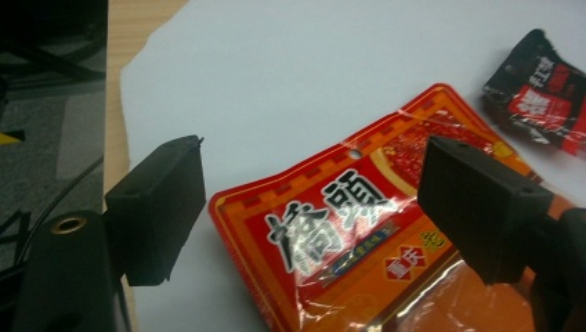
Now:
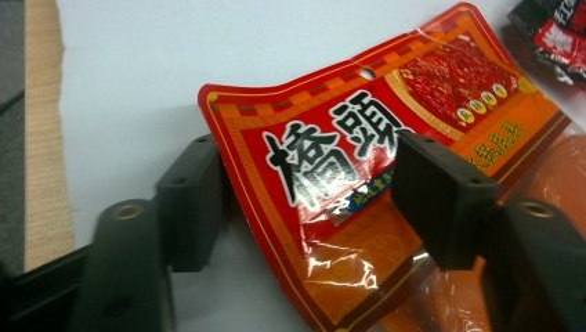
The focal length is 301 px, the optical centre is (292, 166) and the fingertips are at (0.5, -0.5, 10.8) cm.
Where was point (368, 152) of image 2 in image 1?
[352, 223]
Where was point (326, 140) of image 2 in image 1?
[318, 215]
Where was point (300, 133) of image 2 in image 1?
[297, 211]
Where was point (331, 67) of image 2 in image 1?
[324, 151]
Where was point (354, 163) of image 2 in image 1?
[340, 234]
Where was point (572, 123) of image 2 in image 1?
[544, 182]
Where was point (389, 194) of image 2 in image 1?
[369, 257]
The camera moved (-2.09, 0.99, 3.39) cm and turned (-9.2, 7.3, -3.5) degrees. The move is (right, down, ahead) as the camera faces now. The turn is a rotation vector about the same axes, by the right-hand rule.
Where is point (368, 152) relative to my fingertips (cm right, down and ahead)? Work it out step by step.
In image 1: (352, 223)
Lens distortion: small
Corrected for the turn = (352, 223) rotated by (9.2, -7.3, 3.5) degrees = (310, 176)
Shift in x = 310 - 368 = -58 px
Pixels from centre = 310 - 292 = 18 px
Depth = (focal length * move right - pixels from centre * move ahead) / shift = (301 * (-2.09) - 18 * 3.39) / (-58) = (-629.09 - 61.02) / (-58) = -690.11 / (-58) = 11.9 cm
Right of the camera = (x - centre x) * depth / focal length = (368 - 292) * 11.9 / 301 = 3.0 cm
Down from the camera = (y - centre y) * depth / focal length = (152 - 166) * 11.9 / 301 = -0.6 cm
Offset = (right, down, depth) - fingertips = (3.0, -0.6, 11.9) - (0.5, -0.5, 10.8) = (2.5, -0.1, 1.1) cm
Between the fingers? maybe
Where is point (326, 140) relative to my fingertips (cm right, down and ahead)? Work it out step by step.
In image 1: (318, 215)
Lens distortion: small
Corrected for the turn = (318, 215) rotated by (9.2, -7.3, 3.5) degrees = (278, 166)
Shift in x = 278 - 326 = -48 px
Pixels from centre = 278 - 292 = -14 px
Depth = (focal length * move right - pixels from centre * move ahead) / shift = (301 * (-2.09) - (-14) * 3.39) / (-48) = (-629.09 - (-47.46)) / (-48) = -581.63 / (-48) = 12.1 cm
Right of the camera = (x - centre x) * depth / focal length = (326 - 292) * 12.1 / 301 = 1.4 cm
Down from the camera = (y - centre y) * depth / focal length = (140 - 166) * 12.1 / 301 = -1.0 cm
Offset = (right, down, depth) - fingertips = (1.4, -1.0, 12.1) - (0.5, -0.5, 10.8) = (0.9, -0.5, 1.3) cm
Between the fingers? maybe
